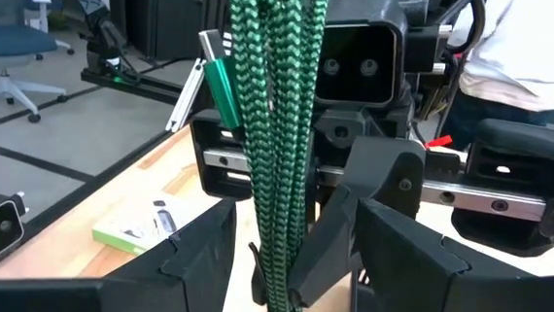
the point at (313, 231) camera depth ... 4.5 inches
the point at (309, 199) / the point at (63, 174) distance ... 75.4 inches
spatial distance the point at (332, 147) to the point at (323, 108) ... 0.9 inches
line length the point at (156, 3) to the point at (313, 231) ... 148.3 inches
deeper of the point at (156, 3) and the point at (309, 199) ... The point at (156, 3)
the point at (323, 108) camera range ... 6.7 inches
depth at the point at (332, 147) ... 6.4 inches
